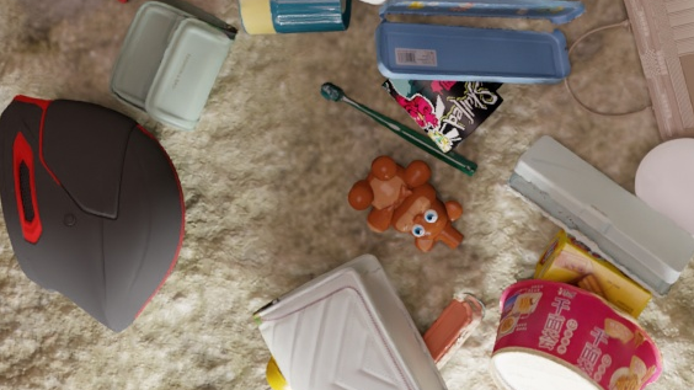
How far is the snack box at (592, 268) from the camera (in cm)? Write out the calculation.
Endpoints: (545, 250), (639, 316)
Actual size ≈ 11.9 cm
Apparent size = √((639 − 545)² + (316 − 250)²) = 115 px
Focal length ≈ 1130 px
Depth = focal length × actual size / apparent size = 1130 × 11.9 / 115 = 116.9 cm
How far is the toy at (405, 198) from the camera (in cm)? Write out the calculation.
Endpoints: (348, 203), (460, 204)
Actual size ≈ 11.9 cm
Apparent size = √((460 − 348)² + (204 − 203)²) = 112 px
Depth = focal length × actual size / apparent size = 1130 × 11.9 / 112 = 120.1 cm
